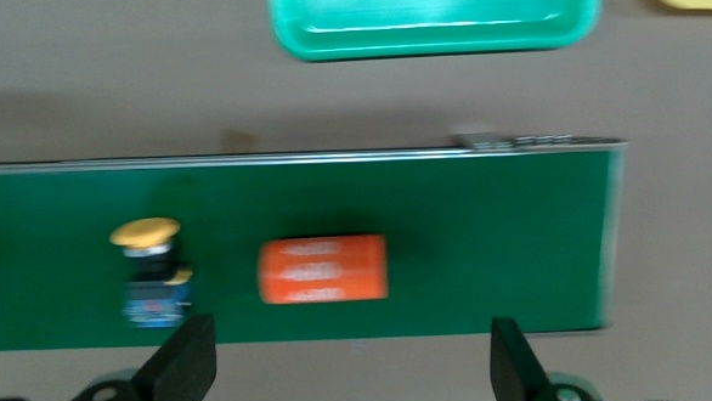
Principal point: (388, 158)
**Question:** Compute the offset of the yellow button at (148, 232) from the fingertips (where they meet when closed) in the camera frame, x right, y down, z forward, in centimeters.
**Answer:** (-16.4, -0.6, 17.8)

